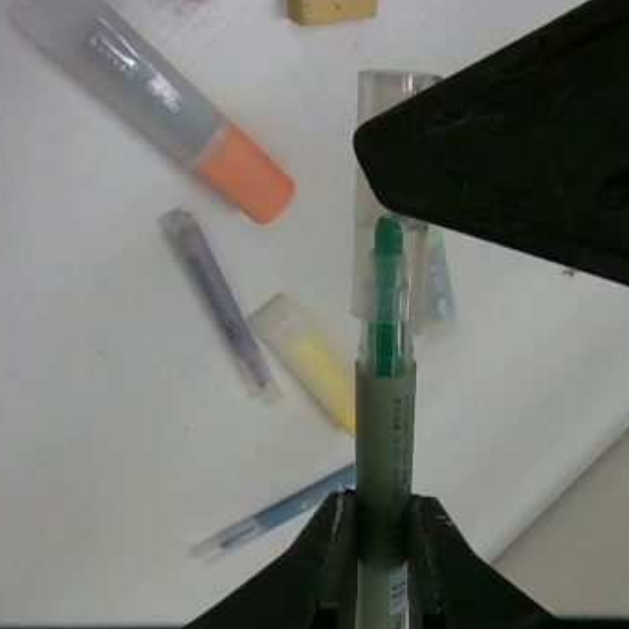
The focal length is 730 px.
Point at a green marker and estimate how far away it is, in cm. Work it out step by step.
Location: (384, 435)
Edge pixels: (356, 445), (413, 445)
Apparent size = 413 - 356 = 57 px
Actual size: about 1.0 cm
Distance = focal length * actual size / apparent size = 730 * 1.0 / 57 = 12.8 cm
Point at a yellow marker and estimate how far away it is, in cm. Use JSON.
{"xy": [279, 321], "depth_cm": 35.3}
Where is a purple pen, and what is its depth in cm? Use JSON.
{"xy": [180, 226], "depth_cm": 29.2}
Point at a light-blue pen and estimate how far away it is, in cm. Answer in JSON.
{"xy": [242, 532], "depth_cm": 44.1}
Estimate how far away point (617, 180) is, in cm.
9.9
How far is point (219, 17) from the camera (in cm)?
25.5
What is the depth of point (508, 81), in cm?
9.8
